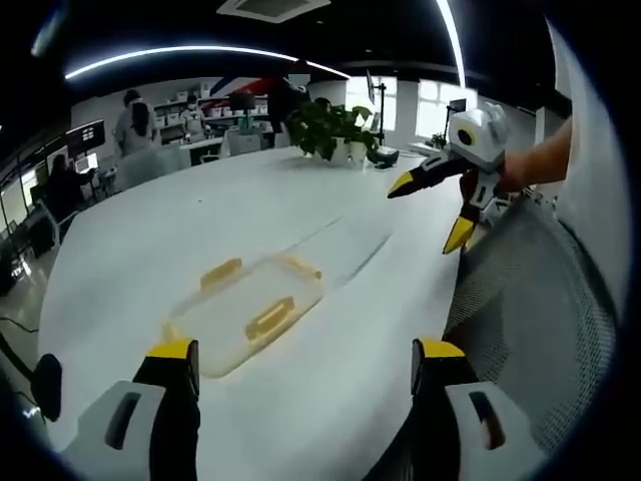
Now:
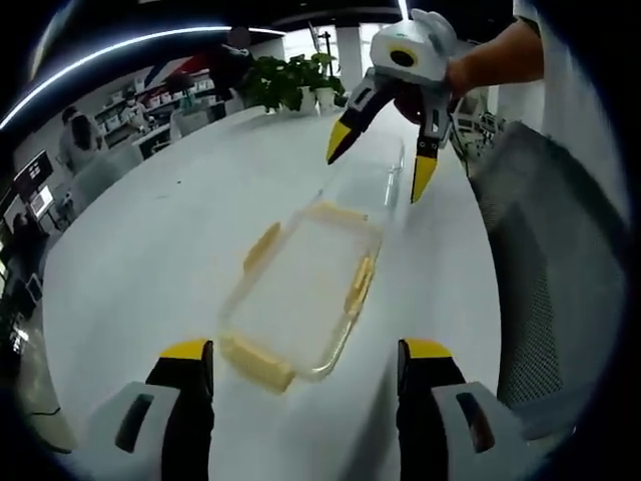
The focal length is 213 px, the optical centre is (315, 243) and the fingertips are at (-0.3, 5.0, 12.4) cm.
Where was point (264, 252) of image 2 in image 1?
[222, 278]
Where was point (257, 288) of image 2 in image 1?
[205, 303]
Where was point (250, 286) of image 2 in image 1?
[202, 300]
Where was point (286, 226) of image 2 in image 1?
[250, 264]
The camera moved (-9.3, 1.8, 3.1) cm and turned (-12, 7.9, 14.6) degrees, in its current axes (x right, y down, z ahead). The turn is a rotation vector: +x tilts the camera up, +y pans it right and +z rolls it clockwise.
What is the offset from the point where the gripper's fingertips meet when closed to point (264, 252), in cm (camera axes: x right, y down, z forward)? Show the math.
Same point in image 1: (222, 278)
Lens distortion: too large to triangulate
Estimated depth ≈ 20.9 cm
Right of the camera = (x - centre x) · depth / focal length = (264 - 315) · 20.9 / 213 = -5.0 cm
Down from the camera = (y - centre y) · depth / focal length = (252 - 243) · 20.9 / 213 = 0.9 cm
From the fingertips = (right, down, depth) - fingertips = (-5.0, 0.9, 20.9) - (-0.3, 5.0, 12.4) = (-4.7, -4.1, 8.5) cm
Between the fingers? no
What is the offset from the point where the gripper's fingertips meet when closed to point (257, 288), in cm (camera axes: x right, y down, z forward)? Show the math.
Same point in image 1: (205, 303)
Lens distortion: too large to triangulate
Estimated depth ≈ 19.6 cm
Right of the camera ≈ -5.6 cm
Down from the camera ≈ 4.3 cm
From the fingertips = (right, down, depth) - fingertips = (-5.6, 4.3, 19.6) - (-0.3, 5.0, 12.4) = (-5.3, -0.7, 7.2) cm
Between the fingers? no
